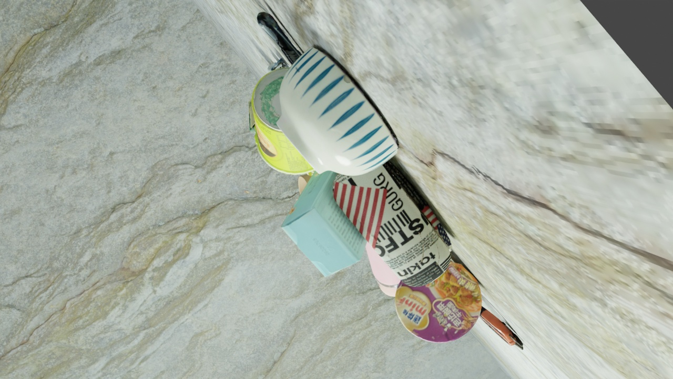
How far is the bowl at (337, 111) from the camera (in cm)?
41.5
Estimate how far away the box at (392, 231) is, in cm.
51.3
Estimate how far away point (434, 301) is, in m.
0.62
